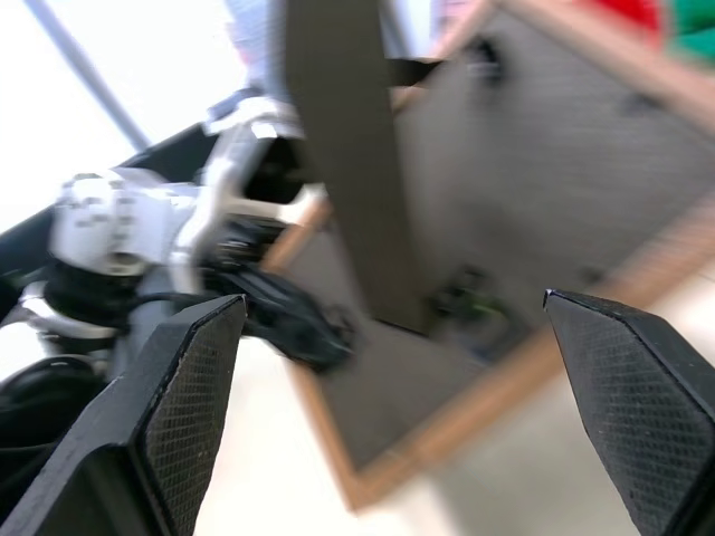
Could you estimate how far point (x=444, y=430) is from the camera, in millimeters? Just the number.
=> 162
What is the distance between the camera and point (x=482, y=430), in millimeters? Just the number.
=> 157
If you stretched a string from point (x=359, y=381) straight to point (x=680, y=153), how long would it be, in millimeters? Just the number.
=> 141
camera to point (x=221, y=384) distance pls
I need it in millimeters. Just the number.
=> 84
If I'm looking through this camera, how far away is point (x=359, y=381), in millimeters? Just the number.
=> 189
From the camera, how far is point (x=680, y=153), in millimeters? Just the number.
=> 136
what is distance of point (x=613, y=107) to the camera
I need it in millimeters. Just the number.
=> 158
